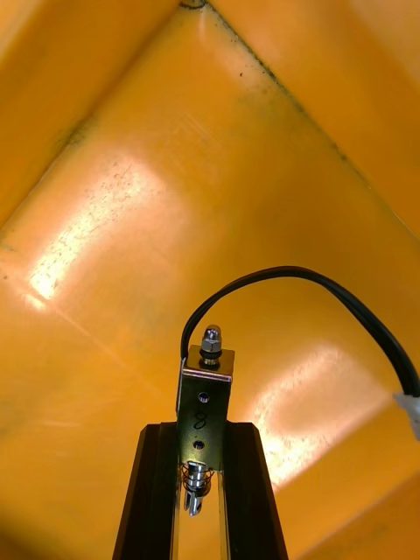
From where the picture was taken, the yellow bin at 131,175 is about 15.9 centimeters away.
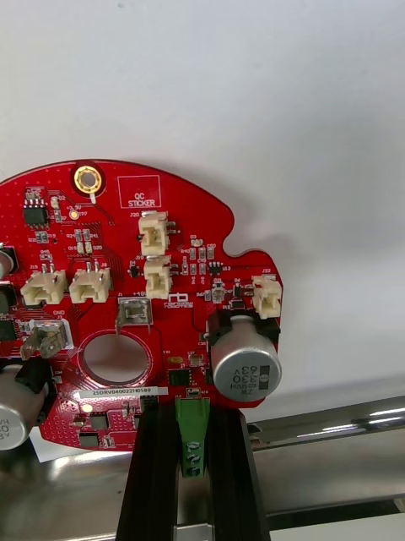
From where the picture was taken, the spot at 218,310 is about 9.1 centimeters away.
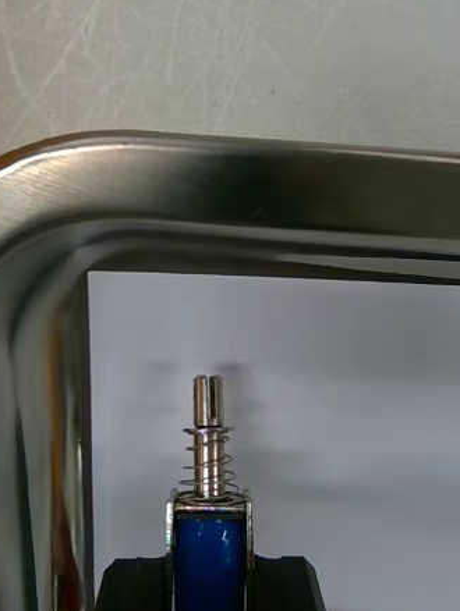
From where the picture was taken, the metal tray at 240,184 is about 7.7 centimeters away.
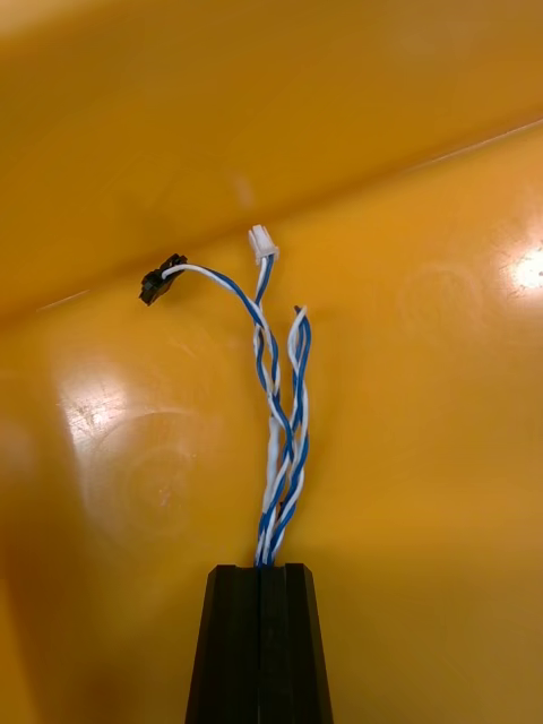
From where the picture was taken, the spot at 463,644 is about 10.3 centimeters away.
